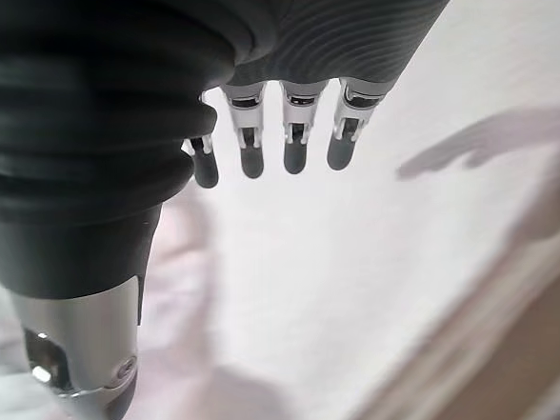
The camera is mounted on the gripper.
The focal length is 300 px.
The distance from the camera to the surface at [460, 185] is 285 millimeters.
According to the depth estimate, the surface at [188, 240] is 318 millimeters from the camera.
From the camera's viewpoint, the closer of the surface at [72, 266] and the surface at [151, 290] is the surface at [72, 266].
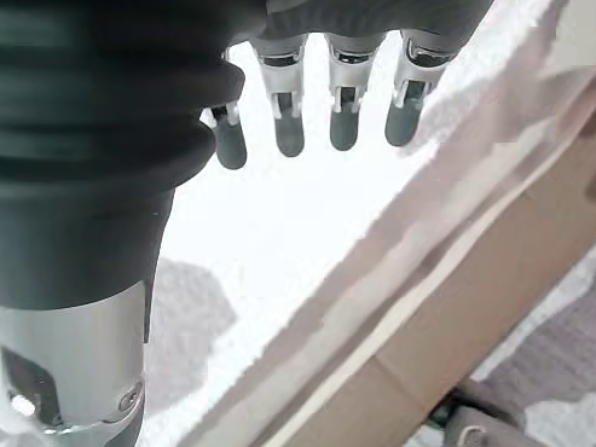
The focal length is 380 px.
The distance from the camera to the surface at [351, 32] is 97 millimeters.
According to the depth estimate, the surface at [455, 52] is 121 millimeters from the camera.
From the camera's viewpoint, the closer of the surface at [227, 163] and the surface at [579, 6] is the surface at [227, 163].
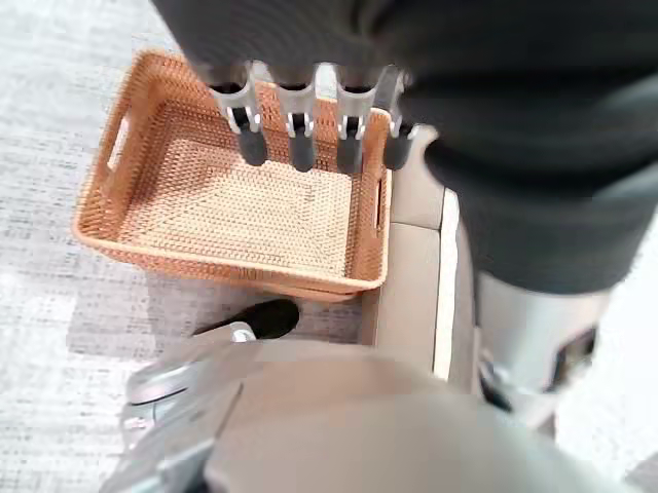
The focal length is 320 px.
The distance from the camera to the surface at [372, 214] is 564 millimeters.
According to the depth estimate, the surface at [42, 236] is 567 millimeters from the camera.
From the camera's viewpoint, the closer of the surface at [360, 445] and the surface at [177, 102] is the surface at [360, 445].
